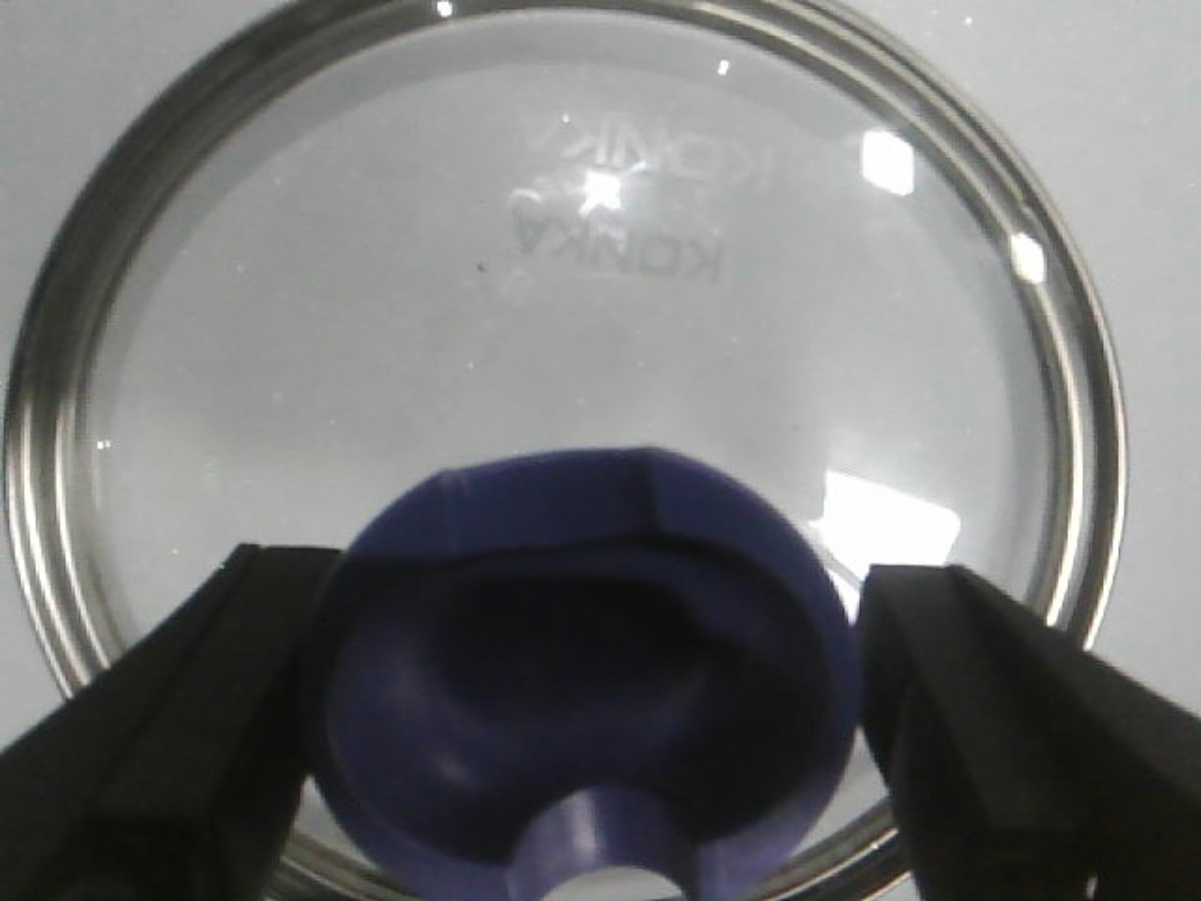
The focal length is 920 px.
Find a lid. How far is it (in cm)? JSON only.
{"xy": [406, 243], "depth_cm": 14.4}
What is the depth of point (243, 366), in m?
0.148
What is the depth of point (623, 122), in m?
0.141
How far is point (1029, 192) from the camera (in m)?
0.139
